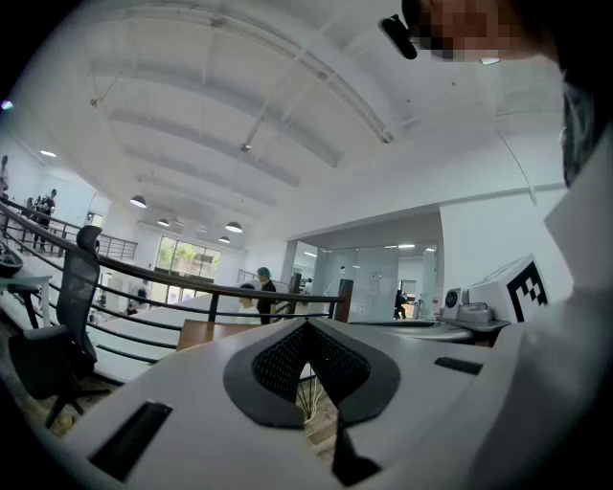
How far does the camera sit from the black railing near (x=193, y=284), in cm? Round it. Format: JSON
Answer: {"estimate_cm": 97}
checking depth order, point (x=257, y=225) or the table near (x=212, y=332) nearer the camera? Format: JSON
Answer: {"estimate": "table near (x=212, y=332)"}
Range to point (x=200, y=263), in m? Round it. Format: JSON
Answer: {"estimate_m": 5.90}
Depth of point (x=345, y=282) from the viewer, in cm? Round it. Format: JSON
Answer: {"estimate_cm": 203}
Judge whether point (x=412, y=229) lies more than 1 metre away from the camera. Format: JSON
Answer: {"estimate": true}
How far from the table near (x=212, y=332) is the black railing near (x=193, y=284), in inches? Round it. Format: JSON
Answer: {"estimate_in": 16}
